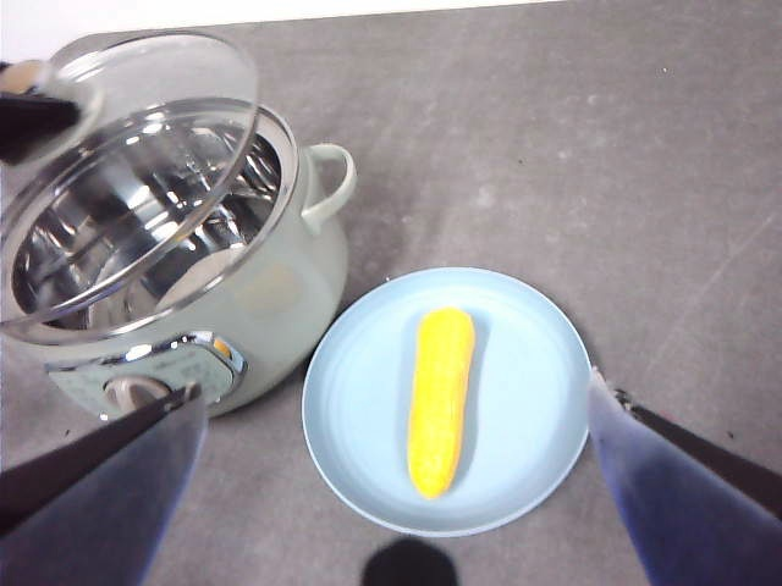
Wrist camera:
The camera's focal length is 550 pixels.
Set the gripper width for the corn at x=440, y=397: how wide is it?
3.7 cm.

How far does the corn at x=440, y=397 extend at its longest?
13.3 cm.

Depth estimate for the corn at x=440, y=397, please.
36.2 cm.

